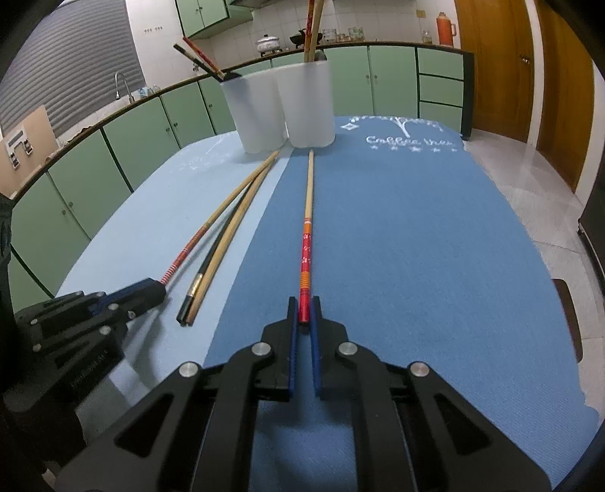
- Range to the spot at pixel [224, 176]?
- 287mm
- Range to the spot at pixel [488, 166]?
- 1114mm
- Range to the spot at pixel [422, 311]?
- 118mm
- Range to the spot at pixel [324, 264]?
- 155mm
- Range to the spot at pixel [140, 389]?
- 103mm
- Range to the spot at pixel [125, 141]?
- 1022mm
